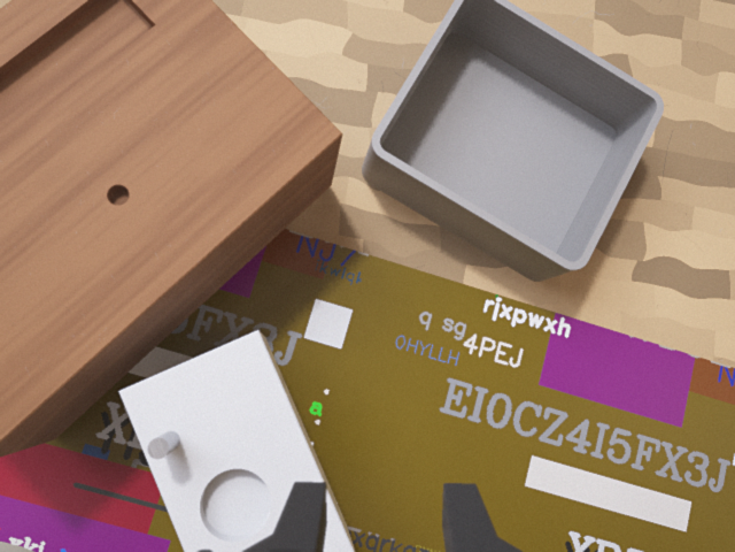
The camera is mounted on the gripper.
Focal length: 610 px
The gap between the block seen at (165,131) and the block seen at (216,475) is 1.3 cm.
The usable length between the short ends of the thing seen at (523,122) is 10.0 cm.
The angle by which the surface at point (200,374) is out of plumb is 90 degrees.
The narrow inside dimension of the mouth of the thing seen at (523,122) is 8.7 cm.
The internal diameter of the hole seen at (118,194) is 0.7 cm.
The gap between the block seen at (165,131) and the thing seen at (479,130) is 1.6 cm.
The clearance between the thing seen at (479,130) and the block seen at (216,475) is 8.8 cm.
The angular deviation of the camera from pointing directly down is 11 degrees.
